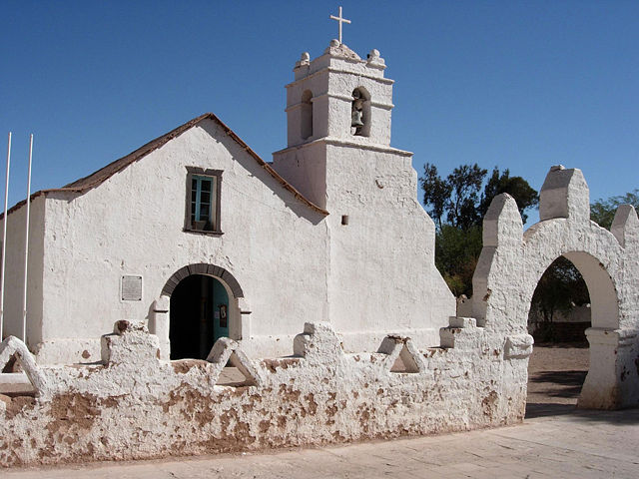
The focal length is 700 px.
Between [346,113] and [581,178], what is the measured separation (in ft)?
26.1

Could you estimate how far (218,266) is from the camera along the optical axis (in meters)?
14.8

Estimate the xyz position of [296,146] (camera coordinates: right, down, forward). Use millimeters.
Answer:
(-591, -2350, 17500)

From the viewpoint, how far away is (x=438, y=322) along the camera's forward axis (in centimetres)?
1789

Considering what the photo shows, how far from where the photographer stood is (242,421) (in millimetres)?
6730

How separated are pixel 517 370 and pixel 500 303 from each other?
0.91m

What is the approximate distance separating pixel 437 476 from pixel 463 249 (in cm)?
2923

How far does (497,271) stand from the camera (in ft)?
29.2

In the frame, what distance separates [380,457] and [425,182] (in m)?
40.2

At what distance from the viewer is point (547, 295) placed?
27406mm

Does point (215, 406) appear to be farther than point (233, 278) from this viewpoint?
No

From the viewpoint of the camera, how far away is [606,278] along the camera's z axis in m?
10.6

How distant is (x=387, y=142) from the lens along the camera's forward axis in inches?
695

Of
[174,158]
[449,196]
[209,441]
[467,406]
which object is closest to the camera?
[209,441]

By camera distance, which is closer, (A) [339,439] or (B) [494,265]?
(A) [339,439]

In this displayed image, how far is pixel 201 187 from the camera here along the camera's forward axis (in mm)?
14836

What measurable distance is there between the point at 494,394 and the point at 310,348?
288 cm

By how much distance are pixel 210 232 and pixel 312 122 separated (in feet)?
16.0

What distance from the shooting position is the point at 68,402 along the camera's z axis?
595cm

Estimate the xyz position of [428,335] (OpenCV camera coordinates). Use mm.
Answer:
(2757, 2430, 17531)

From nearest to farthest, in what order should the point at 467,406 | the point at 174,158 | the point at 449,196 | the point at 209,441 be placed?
the point at 209,441 → the point at 467,406 → the point at 174,158 → the point at 449,196

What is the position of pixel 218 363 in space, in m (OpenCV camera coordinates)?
(-0.97, 1.19, 6.64)

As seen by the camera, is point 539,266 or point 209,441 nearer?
point 209,441
